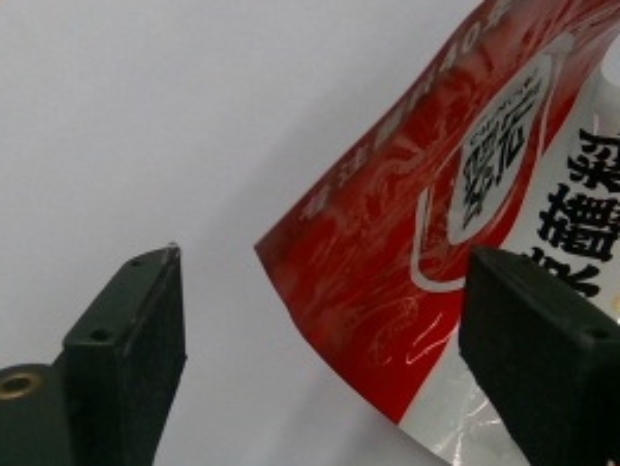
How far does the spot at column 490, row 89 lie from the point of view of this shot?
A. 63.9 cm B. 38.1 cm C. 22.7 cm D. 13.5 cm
D
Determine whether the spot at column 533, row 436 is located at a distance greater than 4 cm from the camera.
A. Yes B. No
A
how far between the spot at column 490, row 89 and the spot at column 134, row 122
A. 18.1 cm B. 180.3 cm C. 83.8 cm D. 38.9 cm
A
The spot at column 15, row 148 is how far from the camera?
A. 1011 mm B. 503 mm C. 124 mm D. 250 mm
D
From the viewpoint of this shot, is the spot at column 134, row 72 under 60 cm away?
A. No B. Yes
B
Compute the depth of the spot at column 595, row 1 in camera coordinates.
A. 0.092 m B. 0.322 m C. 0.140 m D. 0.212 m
C
